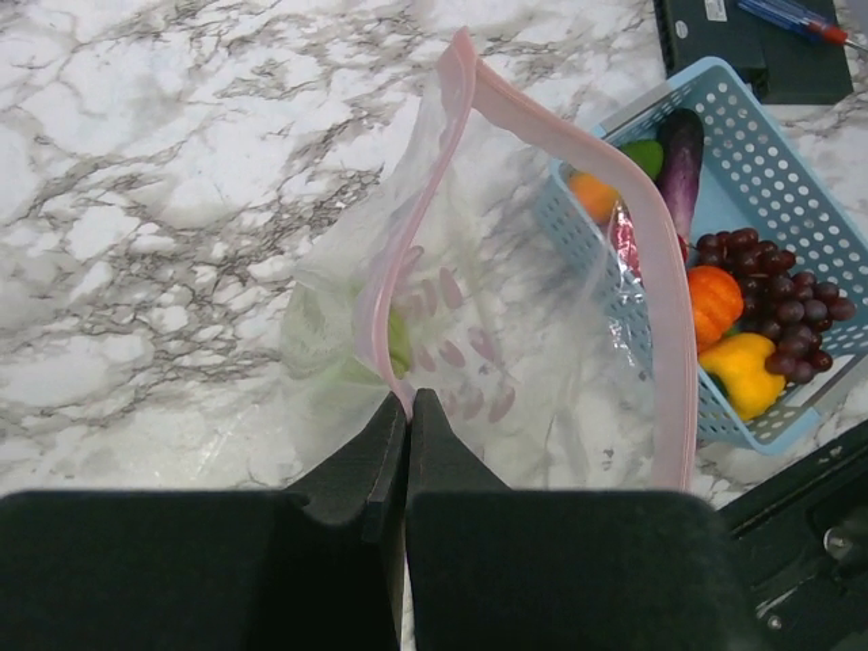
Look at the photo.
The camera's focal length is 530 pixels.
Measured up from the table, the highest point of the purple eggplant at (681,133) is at 0.047 m.
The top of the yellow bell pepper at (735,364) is 0.075 m above the table.
